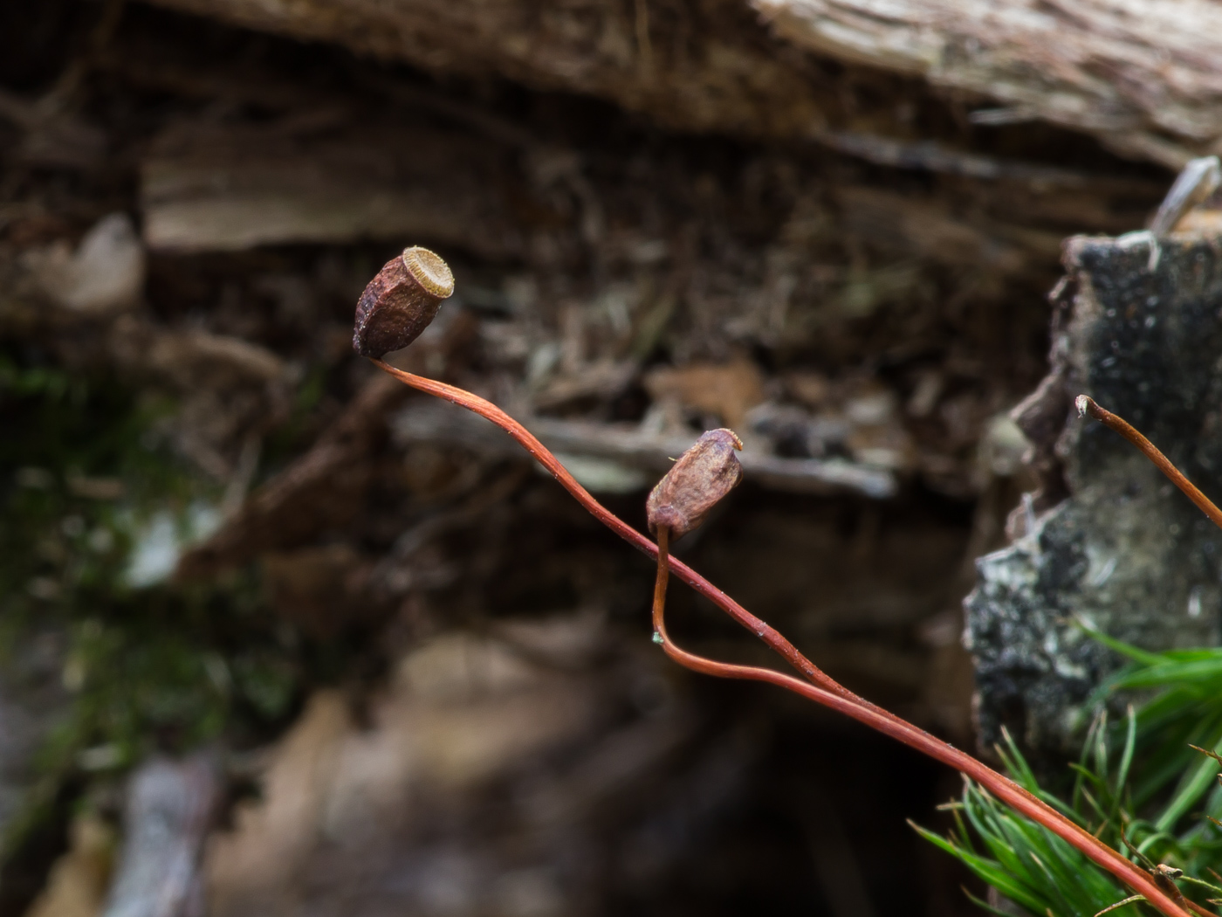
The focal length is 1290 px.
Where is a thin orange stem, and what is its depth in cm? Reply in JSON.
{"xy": [614, 521], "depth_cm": 4.4}
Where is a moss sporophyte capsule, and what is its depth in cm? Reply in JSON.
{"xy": [696, 483], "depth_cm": 4.3}
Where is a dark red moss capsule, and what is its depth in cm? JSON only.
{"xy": [401, 302], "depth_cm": 4.4}
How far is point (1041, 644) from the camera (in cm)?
5.9
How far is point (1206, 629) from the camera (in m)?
0.060
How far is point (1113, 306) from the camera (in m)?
0.058
